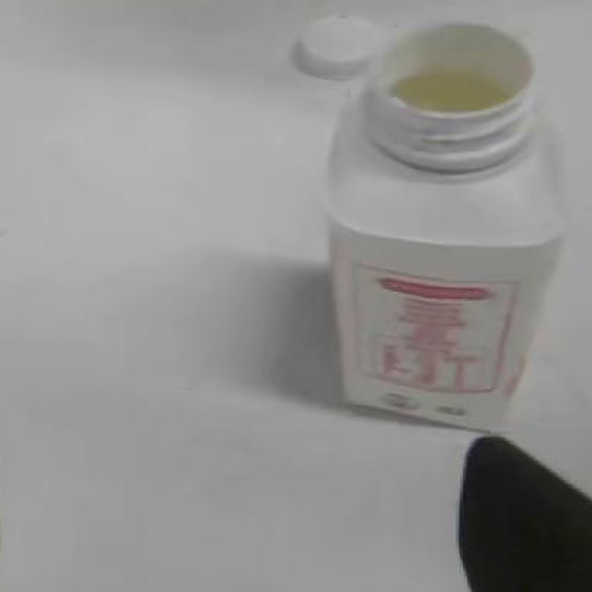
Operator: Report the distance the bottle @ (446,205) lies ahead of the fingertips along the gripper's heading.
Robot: 6.4cm
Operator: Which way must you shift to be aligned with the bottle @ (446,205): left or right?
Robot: right
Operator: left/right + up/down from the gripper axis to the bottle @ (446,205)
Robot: right by 5.2cm, up by 3.3cm
